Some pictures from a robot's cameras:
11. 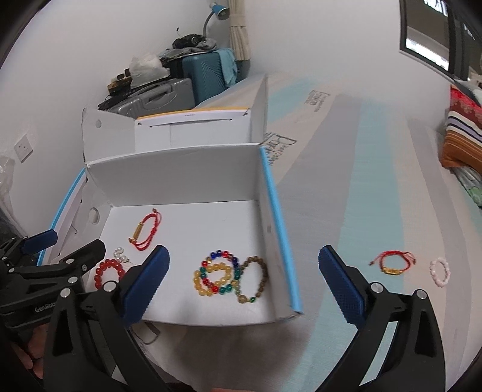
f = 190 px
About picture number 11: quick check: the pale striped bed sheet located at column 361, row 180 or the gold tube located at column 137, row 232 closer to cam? the gold tube
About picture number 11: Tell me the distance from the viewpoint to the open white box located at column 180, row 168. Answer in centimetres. around 28.8 centimeters
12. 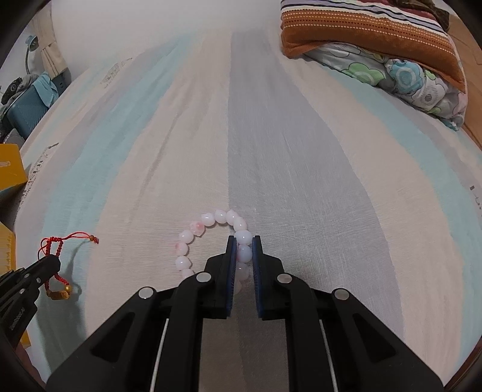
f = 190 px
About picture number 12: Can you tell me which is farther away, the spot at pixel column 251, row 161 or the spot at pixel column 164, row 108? the spot at pixel column 164, row 108
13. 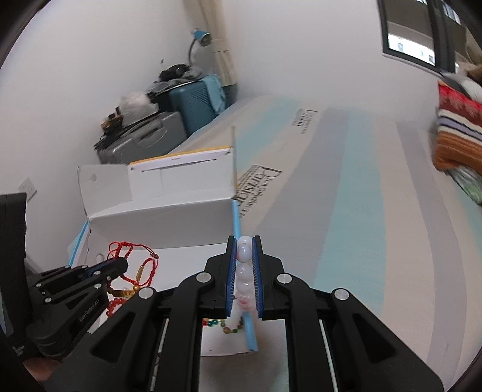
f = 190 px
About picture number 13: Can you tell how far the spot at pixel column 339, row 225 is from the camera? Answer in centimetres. around 38.3 centimeters
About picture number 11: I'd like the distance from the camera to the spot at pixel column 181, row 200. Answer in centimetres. around 34.0 centimeters
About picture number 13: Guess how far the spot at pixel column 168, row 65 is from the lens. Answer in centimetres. around 91.0 centimeters
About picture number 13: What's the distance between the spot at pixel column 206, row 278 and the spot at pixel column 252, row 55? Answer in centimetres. around 128.5 centimeters
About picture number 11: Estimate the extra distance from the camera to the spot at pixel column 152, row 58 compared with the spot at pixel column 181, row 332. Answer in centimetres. around 40.7 centimeters
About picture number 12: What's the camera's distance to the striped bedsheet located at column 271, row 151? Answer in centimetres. around 21.2 centimeters
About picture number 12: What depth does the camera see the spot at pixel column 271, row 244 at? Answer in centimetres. around 14.8 centimeters
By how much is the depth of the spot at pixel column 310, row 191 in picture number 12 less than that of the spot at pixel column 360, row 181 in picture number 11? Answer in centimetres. 21.9 centimeters
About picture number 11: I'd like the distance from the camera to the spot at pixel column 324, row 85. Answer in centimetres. around 91.4 centimeters
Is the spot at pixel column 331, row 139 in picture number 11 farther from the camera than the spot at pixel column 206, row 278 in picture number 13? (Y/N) Y
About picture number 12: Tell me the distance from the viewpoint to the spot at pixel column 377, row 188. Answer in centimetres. around 17.9 centimeters
